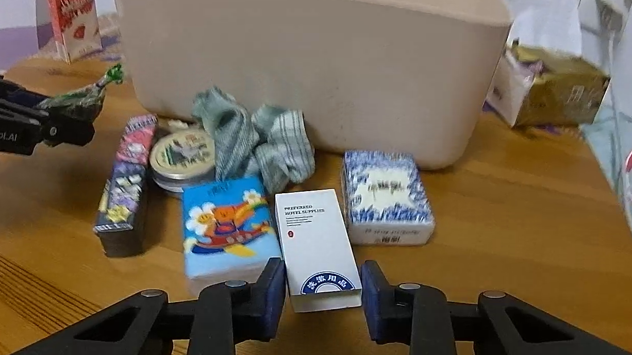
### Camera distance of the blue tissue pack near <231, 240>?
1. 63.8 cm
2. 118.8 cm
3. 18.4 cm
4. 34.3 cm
3. 18.4 cm

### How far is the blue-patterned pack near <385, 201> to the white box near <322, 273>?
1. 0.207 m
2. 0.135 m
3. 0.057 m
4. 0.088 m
4. 0.088 m

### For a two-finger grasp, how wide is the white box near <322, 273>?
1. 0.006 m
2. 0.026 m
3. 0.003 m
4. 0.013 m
2. 0.026 m

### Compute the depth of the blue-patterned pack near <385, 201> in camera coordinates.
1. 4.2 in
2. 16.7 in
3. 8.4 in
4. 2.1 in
3. 8.4 in

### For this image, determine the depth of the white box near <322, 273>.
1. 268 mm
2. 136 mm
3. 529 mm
2. 136 mm

